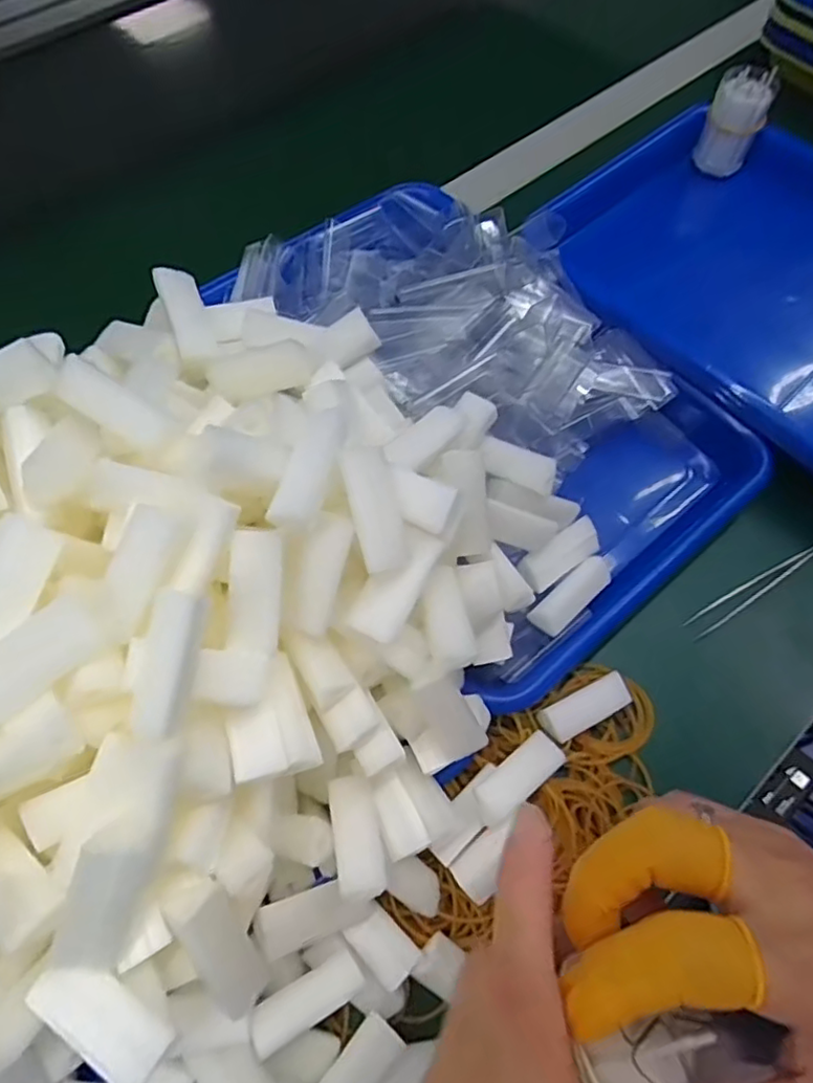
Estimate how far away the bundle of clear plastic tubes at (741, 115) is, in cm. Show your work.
Edges: (757, 65), (712, 177)
True span: about 9.3 cm
Span in pixels = sqrt((757 - 712)^2 + (177 - 65)^2) = 121 px
Focal length: about 660 px
Distance = focal length * true span / span in pixels = 660 * 9.3 / 121 = 50.7 cm
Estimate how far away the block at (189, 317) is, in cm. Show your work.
Edges: (168, 268), (204, 365)
True span: about 4.9 cm
Span in pixels = sqrt((204 - 168)^2 + (365 - 268)^2) = 103 px
Distance = focal length * true span / span in pixels = 660 * 4.9 / 103 = 31.4 cm
